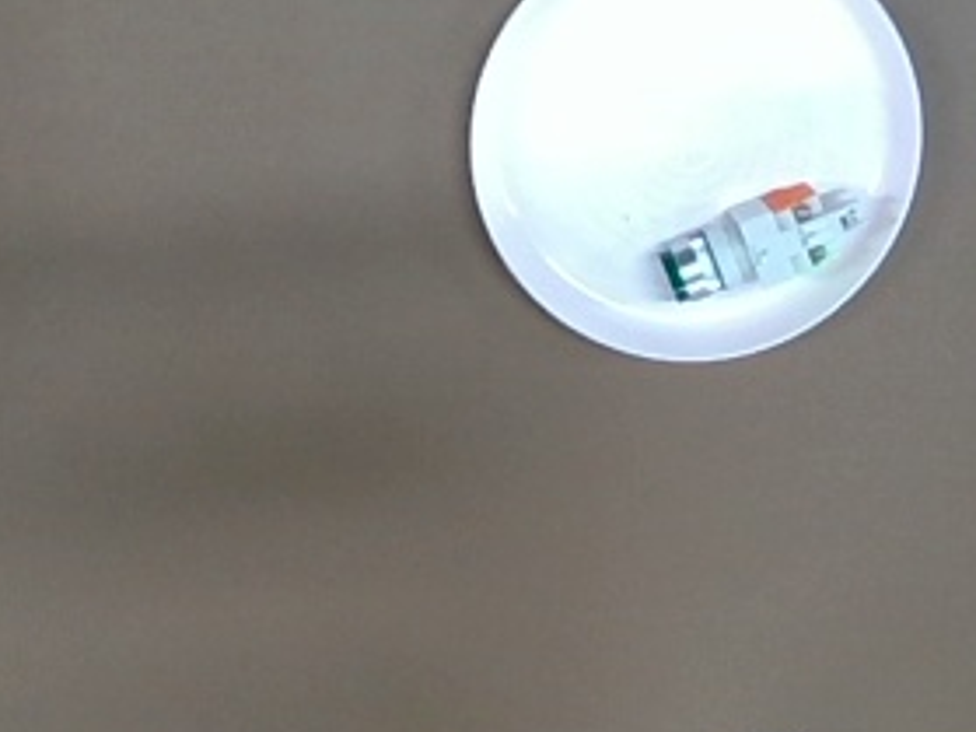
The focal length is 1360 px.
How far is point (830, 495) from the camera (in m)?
0.602
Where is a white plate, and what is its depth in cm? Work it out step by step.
Pixel: (694, 64)
Edges: (470, 138), (921, 138)
Apparent span = 921 - 470 = 451 px
Actual span ~ 18.6 cm
Distance = focal length * actual span / apparent span = 1360 * 18.6 / 451 = 56.1 cm
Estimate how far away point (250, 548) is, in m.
0.632
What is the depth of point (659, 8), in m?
0.562
